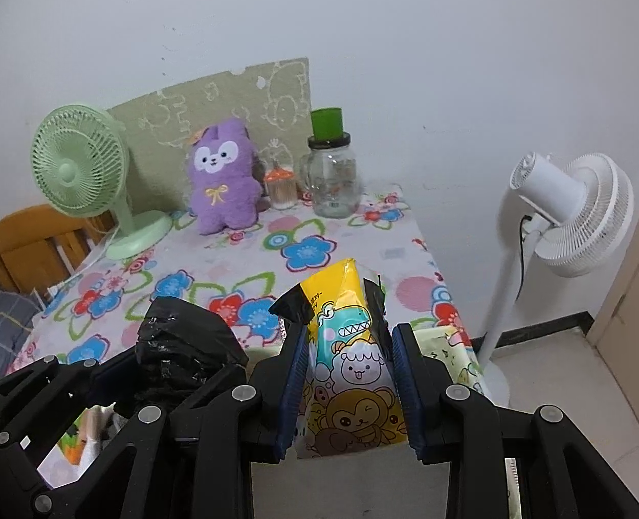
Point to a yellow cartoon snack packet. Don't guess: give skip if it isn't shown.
(352,353)
